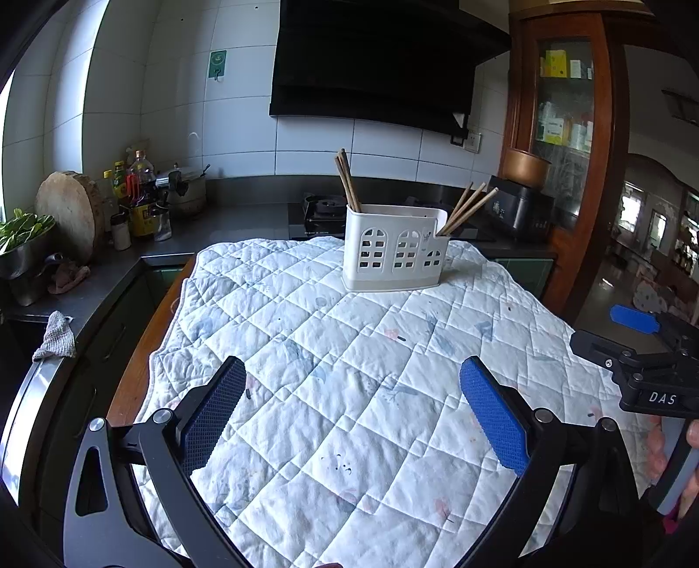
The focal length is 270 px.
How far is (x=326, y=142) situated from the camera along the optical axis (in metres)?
1.049

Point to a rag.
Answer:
(55, 334)

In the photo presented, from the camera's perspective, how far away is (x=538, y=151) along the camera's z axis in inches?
40.81

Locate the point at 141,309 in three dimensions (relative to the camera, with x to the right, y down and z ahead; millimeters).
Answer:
(-587, 75, 575)

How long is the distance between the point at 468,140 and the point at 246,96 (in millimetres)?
1083

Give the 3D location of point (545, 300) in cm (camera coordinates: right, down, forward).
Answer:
(93.3, 8.5, 106.0)

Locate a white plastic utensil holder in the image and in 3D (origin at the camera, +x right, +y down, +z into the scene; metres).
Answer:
[396,249], at (0.073, -0.056, 0.454)

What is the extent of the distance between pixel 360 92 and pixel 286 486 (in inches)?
47.60

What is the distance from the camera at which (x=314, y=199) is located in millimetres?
981

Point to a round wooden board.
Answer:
(70, 210)

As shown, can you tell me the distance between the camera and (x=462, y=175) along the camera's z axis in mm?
1258

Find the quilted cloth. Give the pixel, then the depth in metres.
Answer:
(350,372), 0.315 metres

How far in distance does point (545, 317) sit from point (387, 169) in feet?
3.185

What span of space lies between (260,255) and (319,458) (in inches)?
18.35

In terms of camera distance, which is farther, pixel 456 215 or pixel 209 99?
pixel 209 99

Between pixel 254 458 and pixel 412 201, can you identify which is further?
pixel 412 201

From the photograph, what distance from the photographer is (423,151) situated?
1.158m

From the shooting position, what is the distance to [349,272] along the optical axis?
0.474m

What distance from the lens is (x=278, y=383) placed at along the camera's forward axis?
0.290 metres

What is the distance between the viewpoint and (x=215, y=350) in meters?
0.321

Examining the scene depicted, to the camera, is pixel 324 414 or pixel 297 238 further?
pixel 297 238
